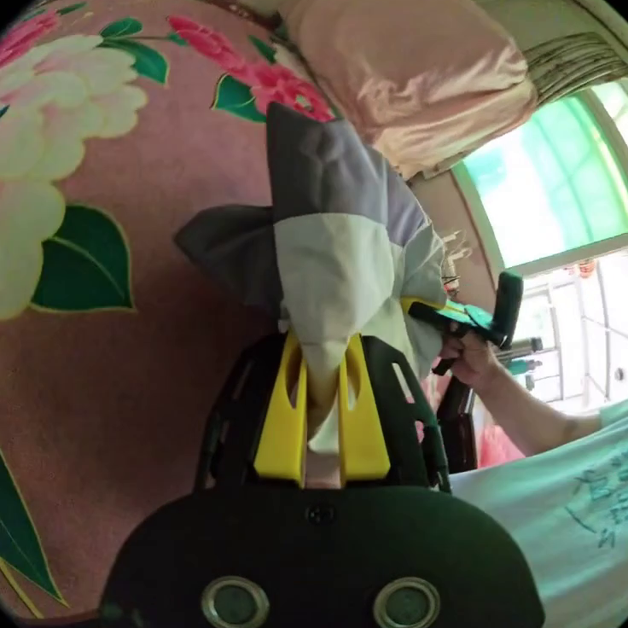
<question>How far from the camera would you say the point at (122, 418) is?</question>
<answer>16.3 cm.</answer>
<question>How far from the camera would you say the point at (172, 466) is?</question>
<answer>18.1 cm.</answer>
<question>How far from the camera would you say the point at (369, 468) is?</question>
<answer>5.9 cm.</answer>
